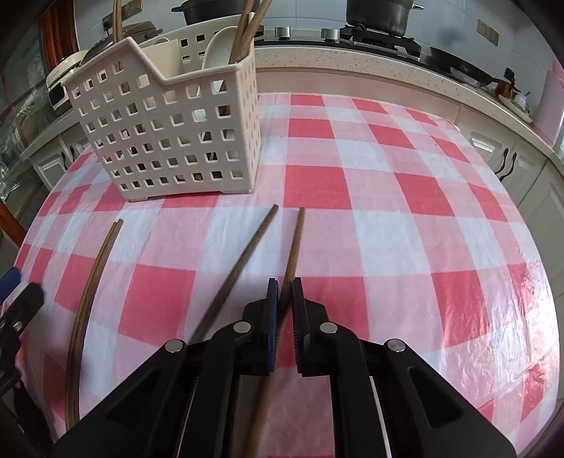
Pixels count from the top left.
Query: The spot at [343, 130] closer than the spot at [326, 269]?
Result: no
Query: Find the distance between the spot at [396, 133] and the camera. Measure in millimetres. Roughly is fine. Just the number.
Result: 259
Query: How far is the spot at [328, 140] from where the picture was taken? Measure in millimetres. Roughly is fine. Just the number.
Result: 237
Query: If you stretched a string from the spot at [460, 318] straight to the spot at [396, 133], how long would it be? Measure in millimetres. Roughly is fine. Just the number.
Result: 256
Query: For the log: distance between the spot at [328, 140] and the spot at [326, 269]? Measure in millimetres. Roughly is fine. Just the number.
Result: 166
Query: What's the camera's distance to the spot at [369, 237]? Measure in millimetres. Roughly is fine. Just the number.
Result: 155
